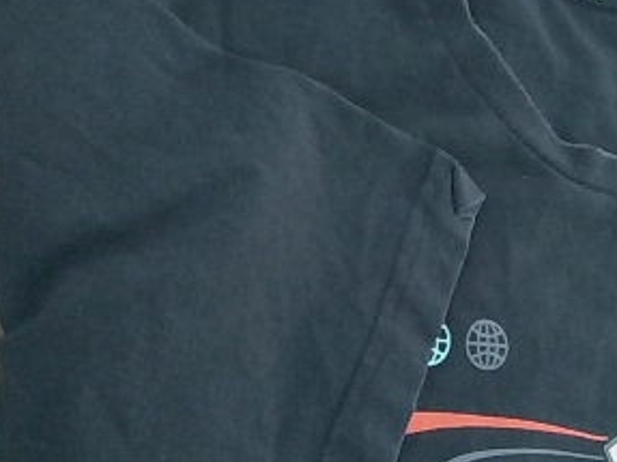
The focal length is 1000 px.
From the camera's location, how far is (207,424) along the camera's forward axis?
0.288 meters

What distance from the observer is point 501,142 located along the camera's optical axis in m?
0.358

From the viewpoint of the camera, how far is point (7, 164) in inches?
11.30

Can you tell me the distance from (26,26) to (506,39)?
0.171m

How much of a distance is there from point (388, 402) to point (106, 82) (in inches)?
5.09

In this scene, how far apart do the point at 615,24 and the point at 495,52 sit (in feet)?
0.227

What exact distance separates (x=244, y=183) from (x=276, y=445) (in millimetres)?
80

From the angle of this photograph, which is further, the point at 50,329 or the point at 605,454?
the point at 605,454

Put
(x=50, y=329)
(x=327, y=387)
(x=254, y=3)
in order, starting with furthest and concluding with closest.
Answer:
(x=254, y=3) → (x=327, y=387) → (x=50, y=329)

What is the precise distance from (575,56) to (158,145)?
17.4 cm

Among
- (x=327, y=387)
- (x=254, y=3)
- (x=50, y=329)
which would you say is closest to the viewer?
(x=50, y=329)

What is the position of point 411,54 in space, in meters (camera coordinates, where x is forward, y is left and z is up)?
(0.354, -0.036, 0.062)

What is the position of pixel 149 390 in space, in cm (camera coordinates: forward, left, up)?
(28.3, 4.4, -4.4)

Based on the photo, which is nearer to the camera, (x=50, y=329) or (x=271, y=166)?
(x=50, y=329)

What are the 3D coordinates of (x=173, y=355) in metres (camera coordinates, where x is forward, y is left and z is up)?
(0.289, 0.038, -0.036)

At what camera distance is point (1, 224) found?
283 mm

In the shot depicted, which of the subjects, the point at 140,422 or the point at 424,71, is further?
the point at 424,71

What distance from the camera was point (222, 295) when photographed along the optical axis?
301mm

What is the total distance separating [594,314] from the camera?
1.174 ft

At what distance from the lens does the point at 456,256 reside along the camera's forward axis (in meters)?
0.340

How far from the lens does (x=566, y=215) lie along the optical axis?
1.186ft

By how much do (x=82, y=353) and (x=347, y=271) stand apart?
8.8cm

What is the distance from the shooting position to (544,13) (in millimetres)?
385
